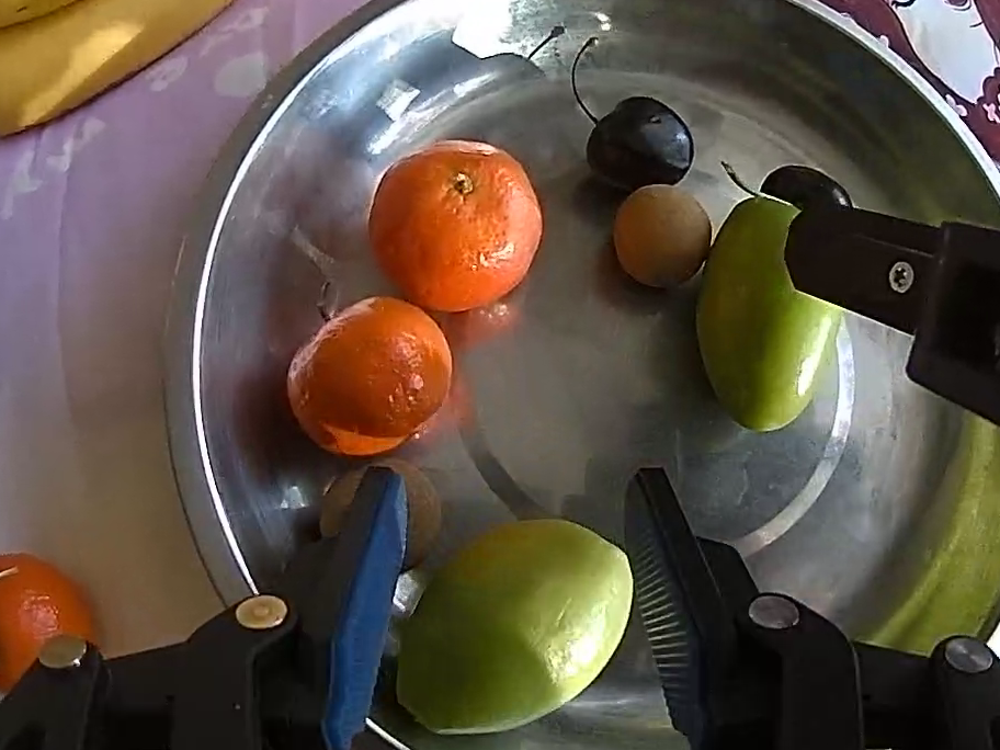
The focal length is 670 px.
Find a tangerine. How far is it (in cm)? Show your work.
Pixel: (454, 222)
Edges: (377, 259), (534, 193)
Span in pixels = sqrt((534 - 377)^2 + (259 - 193)^2) = 170 px
True span ≈ 3.9 cm
Distance = focal length * true span / span in pixels = 670 * 3.9 / 170 = 15.4 cm
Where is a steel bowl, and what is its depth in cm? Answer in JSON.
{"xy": [898, 513], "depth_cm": 16.1}
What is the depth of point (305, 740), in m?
0.063
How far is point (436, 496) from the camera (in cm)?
14.6
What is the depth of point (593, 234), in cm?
18.2
